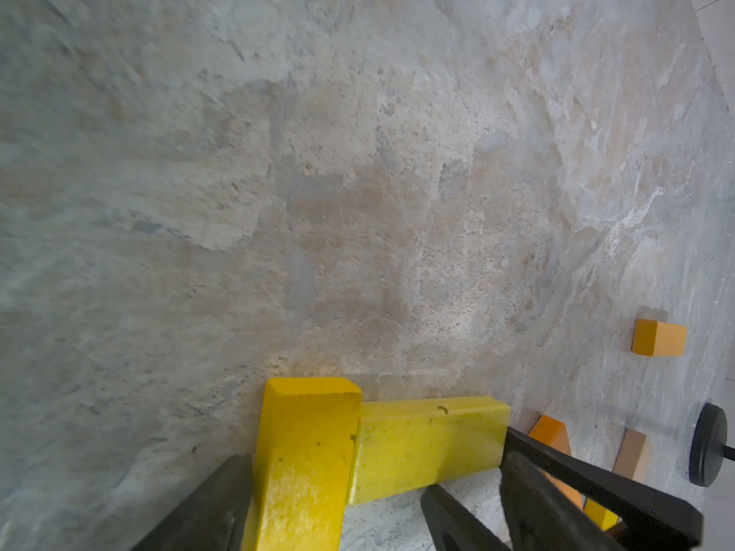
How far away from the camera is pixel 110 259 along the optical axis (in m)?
0.076

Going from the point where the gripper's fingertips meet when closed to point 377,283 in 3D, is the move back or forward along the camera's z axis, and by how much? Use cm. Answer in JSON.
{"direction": "forward", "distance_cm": 2.4}

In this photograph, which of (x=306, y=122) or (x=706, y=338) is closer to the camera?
(x=306, y=122)

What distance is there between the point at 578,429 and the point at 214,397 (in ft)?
0.807

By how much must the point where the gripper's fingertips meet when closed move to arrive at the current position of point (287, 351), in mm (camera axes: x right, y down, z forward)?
(-29, -31, 7)

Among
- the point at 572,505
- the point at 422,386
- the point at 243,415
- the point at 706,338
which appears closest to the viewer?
the point at 572,505

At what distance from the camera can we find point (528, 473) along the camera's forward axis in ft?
0.261

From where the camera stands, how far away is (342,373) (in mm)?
111

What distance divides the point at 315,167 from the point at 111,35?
53 millimetres

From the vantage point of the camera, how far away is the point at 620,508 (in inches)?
4.04

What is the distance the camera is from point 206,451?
8.9 cm

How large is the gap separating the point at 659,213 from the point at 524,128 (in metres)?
0.212

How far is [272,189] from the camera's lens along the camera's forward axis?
0.095 meters

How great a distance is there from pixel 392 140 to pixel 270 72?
0.147 ft

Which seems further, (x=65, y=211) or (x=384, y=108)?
(x=384, y=108)

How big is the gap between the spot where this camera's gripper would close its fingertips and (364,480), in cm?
0.9

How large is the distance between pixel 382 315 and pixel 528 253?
0.325 ft

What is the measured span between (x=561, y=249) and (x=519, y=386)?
0.082 m

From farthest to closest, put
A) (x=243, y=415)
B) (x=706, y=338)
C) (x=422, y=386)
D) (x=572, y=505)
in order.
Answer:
(x=706, y=338) > (x=422, y=386) > (x=243, y=415) > (x=572, y=505)

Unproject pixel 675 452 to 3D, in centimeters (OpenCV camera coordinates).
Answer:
(38.3, 20.4, 36.0)

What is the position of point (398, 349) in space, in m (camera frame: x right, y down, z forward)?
(0.012, 0.029, 0.124)

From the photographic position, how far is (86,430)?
0.246 ft

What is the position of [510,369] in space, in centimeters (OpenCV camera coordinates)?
(7.9, 4.9, 16.6)

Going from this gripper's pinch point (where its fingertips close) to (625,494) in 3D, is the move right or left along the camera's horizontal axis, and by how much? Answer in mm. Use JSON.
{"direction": "right", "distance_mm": 91}

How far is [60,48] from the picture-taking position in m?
0.070

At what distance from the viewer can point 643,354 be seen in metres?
0.251

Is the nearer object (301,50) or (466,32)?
(301,50)
